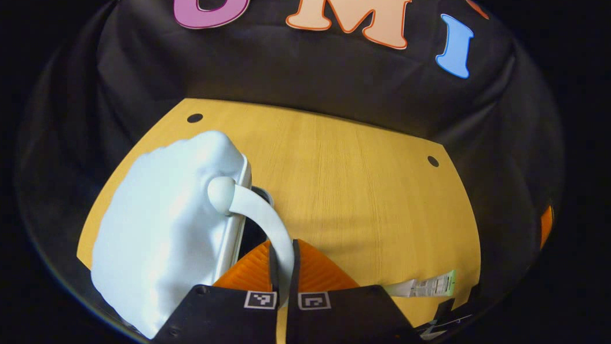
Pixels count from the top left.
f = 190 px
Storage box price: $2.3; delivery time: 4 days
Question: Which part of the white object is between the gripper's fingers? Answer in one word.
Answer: Handle

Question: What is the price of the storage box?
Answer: The storage box costs $2.3.

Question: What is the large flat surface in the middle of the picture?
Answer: It is a wooden tabletop.

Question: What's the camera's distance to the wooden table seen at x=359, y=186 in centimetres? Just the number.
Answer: 44.0

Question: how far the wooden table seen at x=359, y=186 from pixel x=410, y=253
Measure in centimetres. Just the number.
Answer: 22.7

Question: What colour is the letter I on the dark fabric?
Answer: Light blue

